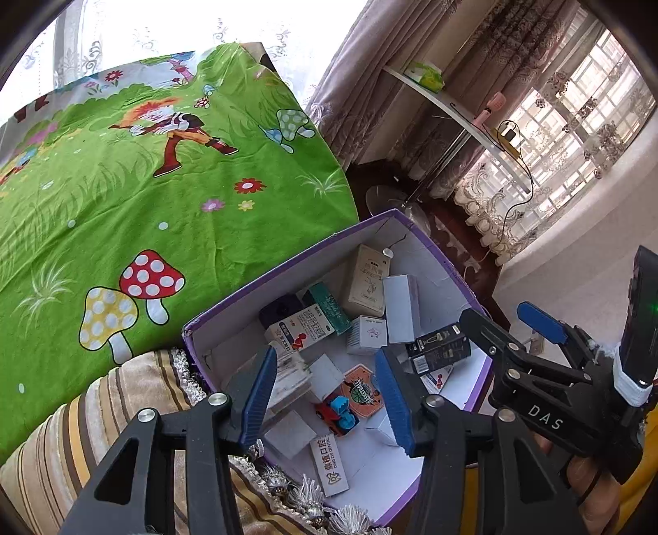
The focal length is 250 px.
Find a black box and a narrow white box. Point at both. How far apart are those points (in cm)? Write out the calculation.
Black box: at (435, 350), depth ~ 29.5 cm
Narrow white box: at (401, 288), depth ~ 30.9 cm
Gap across the image ~ 9.0 cm
Depth gap = 30.9 - 29.5 = 1.4 cm
Straight-line distance = sqrt(gap across the image**2 + depth gap**2) = sqrt(9.0**2 + 1.4**2) = 9.1 cm
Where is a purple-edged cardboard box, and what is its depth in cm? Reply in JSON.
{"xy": [385, 468], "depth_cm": 23.9}
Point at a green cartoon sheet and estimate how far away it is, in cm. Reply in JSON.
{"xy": [158, 182], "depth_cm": 22.2}
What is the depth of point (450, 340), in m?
0.29
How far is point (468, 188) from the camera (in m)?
1.35
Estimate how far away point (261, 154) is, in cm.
29.0
